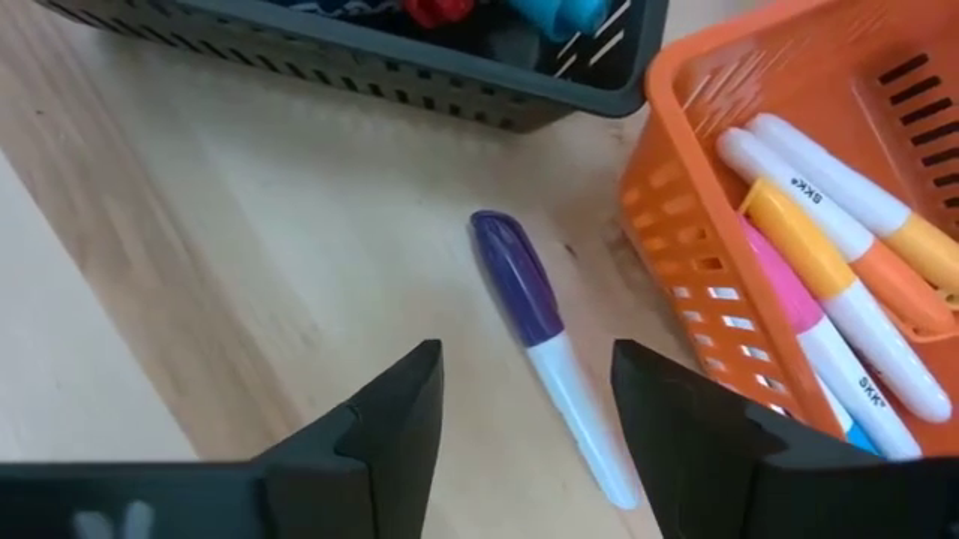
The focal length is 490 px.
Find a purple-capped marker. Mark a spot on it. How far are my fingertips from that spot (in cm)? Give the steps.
Where the fingertips would meet: pixel (529, 354), depth ≈ 10.9 cm
Purple-capped marker: pixel (547, 352), depth ≈ 12.8 cm
Ahead = object depth − fingertip depth = 12.8 − 10.9 = 1.9 cm
Right of the fingertips ≈ 0.7 cm
Down from the fingertips ≈ 0.3 cm
Total distance = √(ahead² + right² + down²) = √(1.9² + 0.7² + 0.3²) = 2.0 cm
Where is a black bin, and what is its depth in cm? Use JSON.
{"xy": [448, 68], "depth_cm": 8.7}
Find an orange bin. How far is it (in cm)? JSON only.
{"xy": [811, 225], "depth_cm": 13.3}
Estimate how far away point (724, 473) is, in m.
0.065
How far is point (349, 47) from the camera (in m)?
0.086
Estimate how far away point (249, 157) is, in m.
0.135
